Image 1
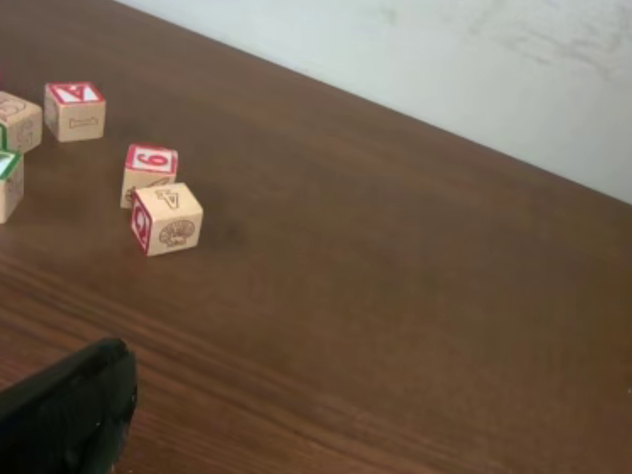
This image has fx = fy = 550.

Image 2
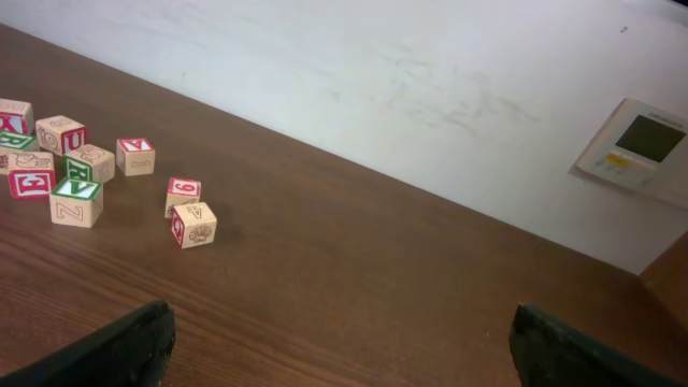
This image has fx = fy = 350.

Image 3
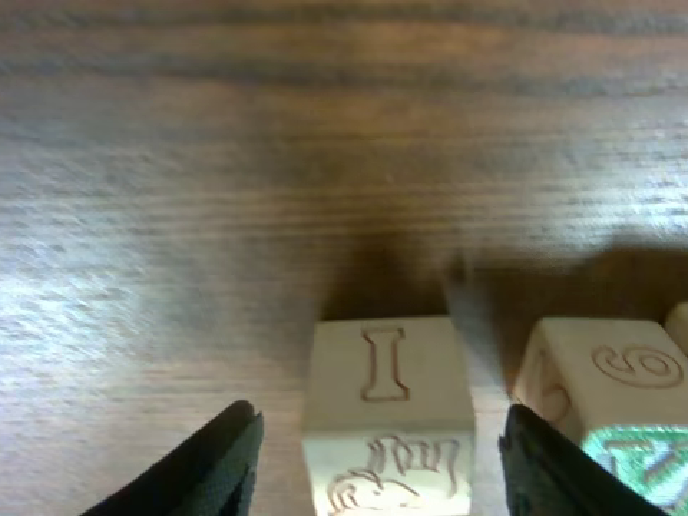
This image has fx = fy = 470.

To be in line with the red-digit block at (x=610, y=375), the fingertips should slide 4.5 centimetres right.
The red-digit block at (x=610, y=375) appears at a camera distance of 9.1 centimetres.
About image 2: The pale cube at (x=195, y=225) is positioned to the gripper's left.
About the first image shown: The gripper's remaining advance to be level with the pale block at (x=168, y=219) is 20.5 centimetres.
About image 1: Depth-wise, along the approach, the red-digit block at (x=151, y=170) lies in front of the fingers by 24.2 centimetres.
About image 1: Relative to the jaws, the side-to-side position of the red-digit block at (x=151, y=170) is 15.8 centimetres left.
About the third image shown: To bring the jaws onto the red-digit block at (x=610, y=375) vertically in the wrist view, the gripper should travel 1.2 centimetres up.
